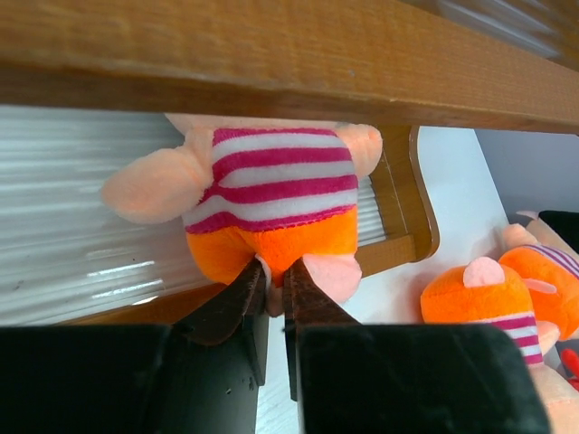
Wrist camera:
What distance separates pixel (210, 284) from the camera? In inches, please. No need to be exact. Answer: 7 inches
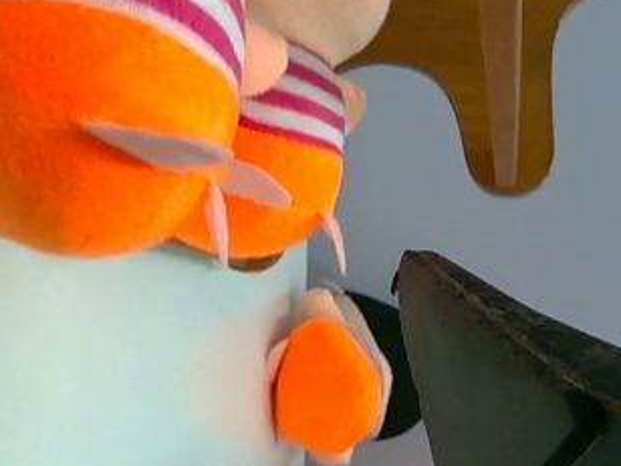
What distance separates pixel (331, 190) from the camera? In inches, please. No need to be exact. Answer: 11 inches
